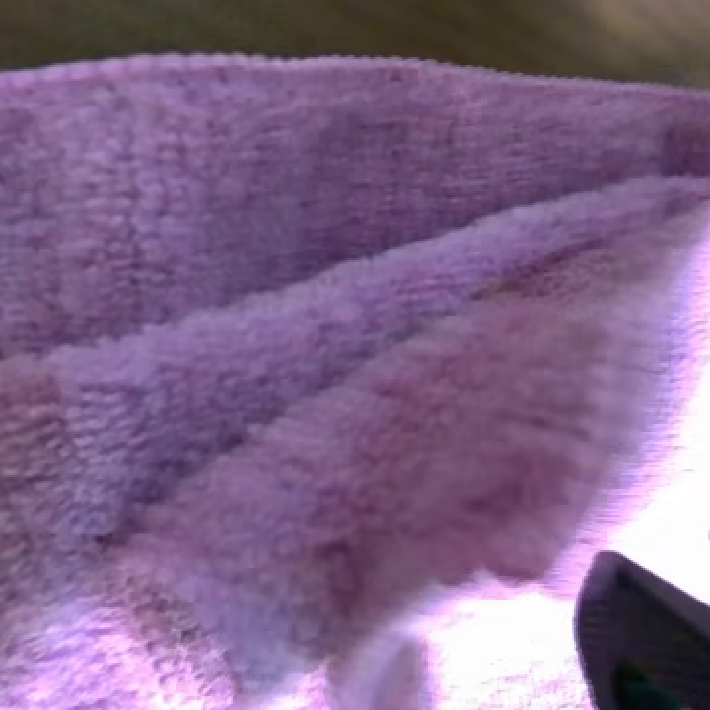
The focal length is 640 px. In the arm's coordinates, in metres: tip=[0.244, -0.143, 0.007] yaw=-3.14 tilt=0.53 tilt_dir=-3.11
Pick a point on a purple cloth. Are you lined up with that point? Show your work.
Purple cloth: at (395, 318)
Where the gripper would land: (290, 582)
Gap right in the picture: about 0.020 m
Gap up in the picture: about 0.037 m
Picture right, in the arm's axes = (cos(yaw), sin(yaw)) = (cos(-3.14), sin(-3.14)) = (-1.000, -0.002)
Picture up, in the arm's axes = (-sin(yaw), cos(yaw)) = (0.002, -1.000)
Move = gap right * picture right + gap up * picture up = 0.020 * (-1.000, -0.002) + 0.037 * (0.002, -1.000) = (-0.020, -0.037) m
Goal = tip + move = (0.244, -0.143) + (-0.020, -0.037) = (0.224, -0.180) m
Length of the move = sqrt((-0.020)^2 + (-0.037)^2) = 0.042 m
Lined up (within 0.02 m)? 0.042 >= 0.02, so no
